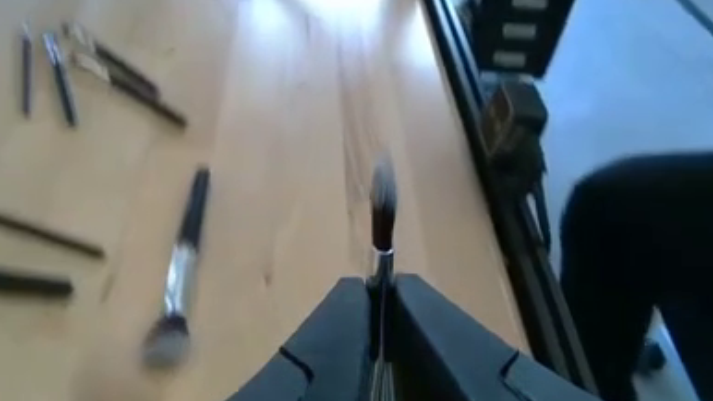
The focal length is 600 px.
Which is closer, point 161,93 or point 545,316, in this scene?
point 545,316

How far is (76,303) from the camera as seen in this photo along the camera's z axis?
0.316 metres

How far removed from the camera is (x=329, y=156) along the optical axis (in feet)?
1.441

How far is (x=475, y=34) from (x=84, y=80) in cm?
56.5

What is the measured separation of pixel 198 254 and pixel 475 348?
0.982ft

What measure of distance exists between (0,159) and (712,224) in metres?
0.665

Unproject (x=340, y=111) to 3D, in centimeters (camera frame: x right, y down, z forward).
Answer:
(-1.4, -7.1, 48.1)

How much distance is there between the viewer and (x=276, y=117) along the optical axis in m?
0.464

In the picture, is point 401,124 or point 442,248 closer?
point 442,248

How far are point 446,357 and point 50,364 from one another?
279 millimetres

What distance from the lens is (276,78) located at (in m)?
0.504

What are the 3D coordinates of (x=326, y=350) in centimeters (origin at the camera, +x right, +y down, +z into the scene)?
(-0.4, 1.9, 7.5)

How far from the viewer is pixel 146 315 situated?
1.044ft

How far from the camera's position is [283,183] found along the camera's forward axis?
0.410 metres

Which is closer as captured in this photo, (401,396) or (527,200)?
(401,396)

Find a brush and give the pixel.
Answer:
(379, 259)

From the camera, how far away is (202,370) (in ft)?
0.984

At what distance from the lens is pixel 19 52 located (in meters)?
0.479
